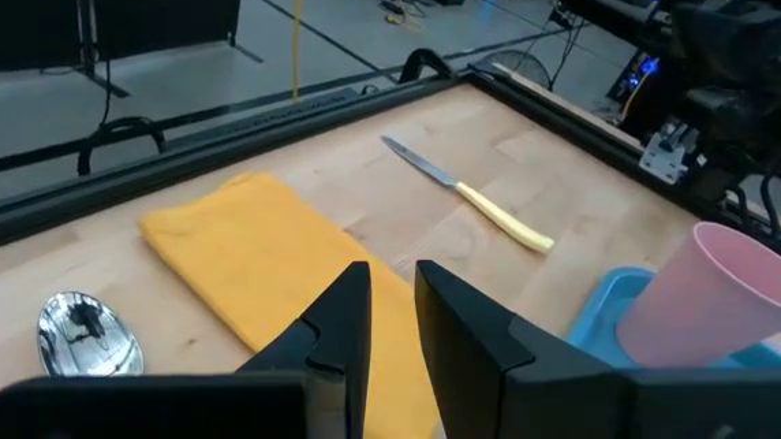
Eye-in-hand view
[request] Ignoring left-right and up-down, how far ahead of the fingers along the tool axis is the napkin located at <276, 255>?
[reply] 8 inches
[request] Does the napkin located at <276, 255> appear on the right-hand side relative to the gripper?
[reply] No
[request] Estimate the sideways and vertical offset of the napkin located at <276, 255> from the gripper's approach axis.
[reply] 2 inches left, 4 inches down
